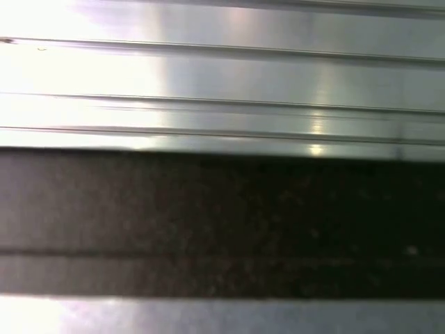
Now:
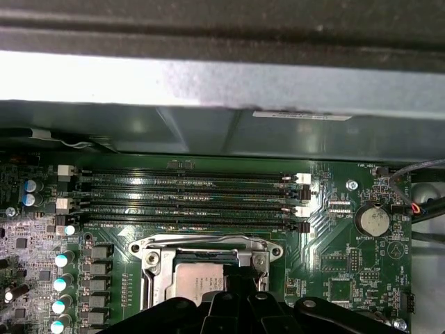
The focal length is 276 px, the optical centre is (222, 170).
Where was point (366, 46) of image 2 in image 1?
moved
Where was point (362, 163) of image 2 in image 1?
hidden
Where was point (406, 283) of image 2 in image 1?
out of view
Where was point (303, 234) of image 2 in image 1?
hidden
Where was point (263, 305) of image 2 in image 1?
on the gripper
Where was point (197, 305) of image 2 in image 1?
out of view
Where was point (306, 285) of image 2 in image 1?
out of view
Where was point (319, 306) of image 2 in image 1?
on the gripper
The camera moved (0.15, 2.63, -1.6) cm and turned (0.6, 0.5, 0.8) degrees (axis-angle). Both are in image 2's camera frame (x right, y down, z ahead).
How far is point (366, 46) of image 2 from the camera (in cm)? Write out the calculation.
In image 1: it moved, so can't triangulate
Depth ≈ 4.0 cm
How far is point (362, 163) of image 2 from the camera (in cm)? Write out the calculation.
In image 1: hidden, so can't triangulate
Depth ≈ 19.0 cm
